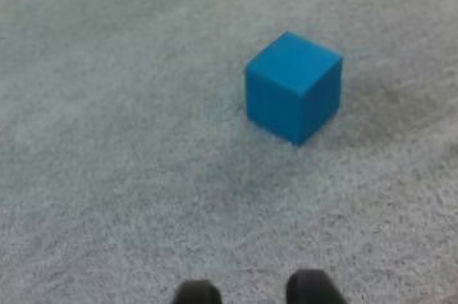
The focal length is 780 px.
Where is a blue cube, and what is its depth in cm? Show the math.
Pixel: (293, 78)
Endpoints: (269, 131), (315, 43)
Apparent size = sqrt((315 - 269)**2 + (131 - 43)**2) = 99 px
Physical size ~ 4.9 cm
Distance from the camera = focal length * physical size / apparent size = 780 * 4.9 / 99 = 38.6 cm
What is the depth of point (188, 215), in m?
0.37
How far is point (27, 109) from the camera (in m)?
0.43
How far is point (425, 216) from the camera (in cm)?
35.4
